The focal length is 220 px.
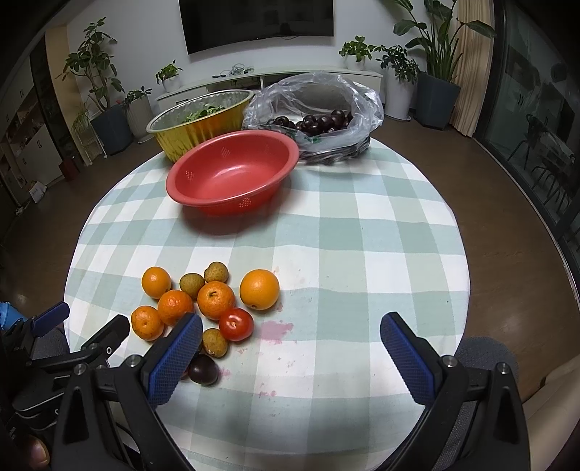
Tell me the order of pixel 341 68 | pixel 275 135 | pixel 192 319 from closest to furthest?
pixel 192 319 → pixel 275 135 → pixel 341 68

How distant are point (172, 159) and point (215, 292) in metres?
0.361

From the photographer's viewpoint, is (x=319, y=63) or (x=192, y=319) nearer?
(x=192, y=319)

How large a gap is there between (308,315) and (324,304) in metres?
0.019

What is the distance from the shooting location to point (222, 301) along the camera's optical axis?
0.643 feet

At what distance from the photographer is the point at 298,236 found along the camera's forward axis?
266 millimetres

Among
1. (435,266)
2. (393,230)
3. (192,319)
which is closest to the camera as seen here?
(192,319)

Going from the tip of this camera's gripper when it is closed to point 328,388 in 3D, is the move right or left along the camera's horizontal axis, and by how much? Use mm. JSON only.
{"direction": "right", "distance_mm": 32}

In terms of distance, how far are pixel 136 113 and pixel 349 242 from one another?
7.612ft

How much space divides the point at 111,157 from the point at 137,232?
2.483 m

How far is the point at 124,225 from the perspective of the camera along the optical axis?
307 mm

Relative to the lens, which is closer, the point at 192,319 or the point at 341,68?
the point at 192,319

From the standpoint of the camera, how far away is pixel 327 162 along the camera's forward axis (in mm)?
356

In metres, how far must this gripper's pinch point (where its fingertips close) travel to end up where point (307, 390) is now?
0.092

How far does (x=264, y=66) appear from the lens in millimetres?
1509

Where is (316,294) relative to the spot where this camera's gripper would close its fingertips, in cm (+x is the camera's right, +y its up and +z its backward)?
(2.5, -0.6, -9.1)

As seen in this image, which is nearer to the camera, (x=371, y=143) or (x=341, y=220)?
(x=341, y=220)

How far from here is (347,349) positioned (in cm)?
18.6

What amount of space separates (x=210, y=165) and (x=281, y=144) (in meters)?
0.128

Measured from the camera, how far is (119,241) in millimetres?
286

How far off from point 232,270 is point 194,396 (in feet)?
0.470

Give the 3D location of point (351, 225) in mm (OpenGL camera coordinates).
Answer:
(78, 33, -273)

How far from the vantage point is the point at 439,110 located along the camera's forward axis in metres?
1.365

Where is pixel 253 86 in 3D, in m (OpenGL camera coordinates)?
(-0.332, 1.500, -1.591)

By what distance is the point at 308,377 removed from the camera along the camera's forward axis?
0.567ft

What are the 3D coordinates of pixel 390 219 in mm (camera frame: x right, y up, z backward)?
(135, 45, -277)

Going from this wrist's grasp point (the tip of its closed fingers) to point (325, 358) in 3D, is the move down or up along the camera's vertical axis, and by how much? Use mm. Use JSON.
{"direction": "down", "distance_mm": 59}
